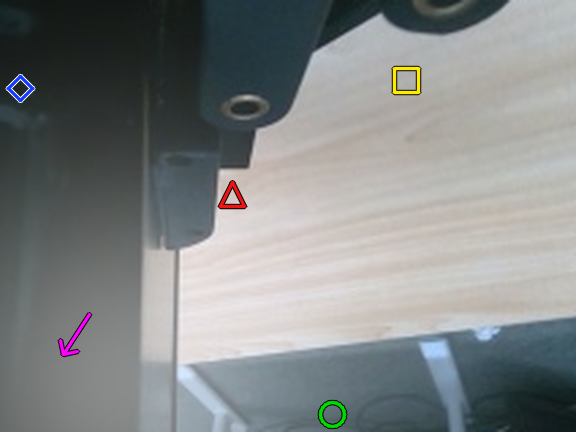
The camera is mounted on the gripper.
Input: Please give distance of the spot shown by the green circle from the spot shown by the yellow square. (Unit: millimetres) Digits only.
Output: 1820
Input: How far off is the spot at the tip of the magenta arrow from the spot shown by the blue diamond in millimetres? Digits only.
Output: 27
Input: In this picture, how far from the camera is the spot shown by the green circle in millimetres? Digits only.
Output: 1954
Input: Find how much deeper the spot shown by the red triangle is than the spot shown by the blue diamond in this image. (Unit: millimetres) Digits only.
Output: 284
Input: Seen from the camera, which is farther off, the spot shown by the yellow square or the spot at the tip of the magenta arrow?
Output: spot shown by the yellow square
